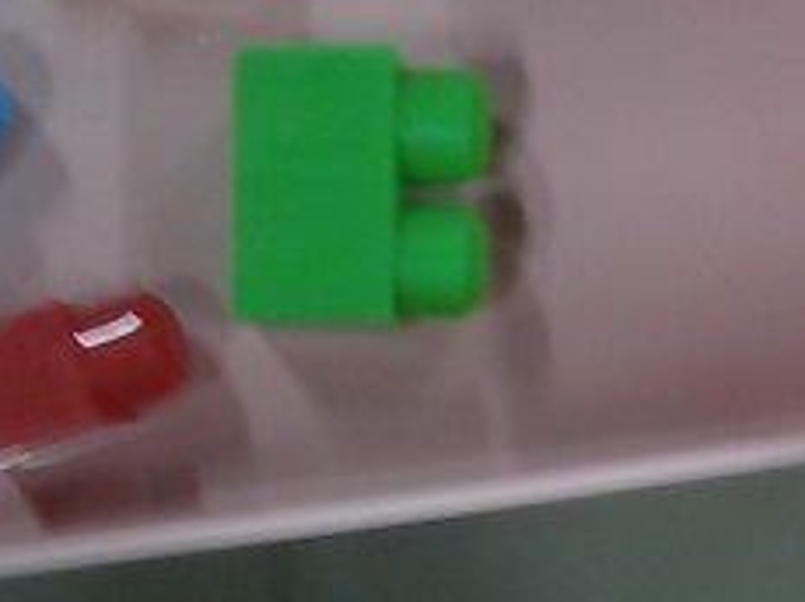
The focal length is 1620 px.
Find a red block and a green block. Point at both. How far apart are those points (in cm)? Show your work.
Red block: at (54, 372), depth ≈ 38.2 cm
Green block: at (341, 127), depth ≈ 36.9 cm
Gap across the image ≈ 8.8 cm
Depth gap = 38.2 - 36.9 = 1.3 cm
Straight-line distance = √(gap across the image² + depth gap²) = √(8.8² + 1.3²) = 8.9 cm
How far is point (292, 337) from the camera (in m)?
0.406
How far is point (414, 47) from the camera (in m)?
0.398
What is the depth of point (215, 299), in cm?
40.6
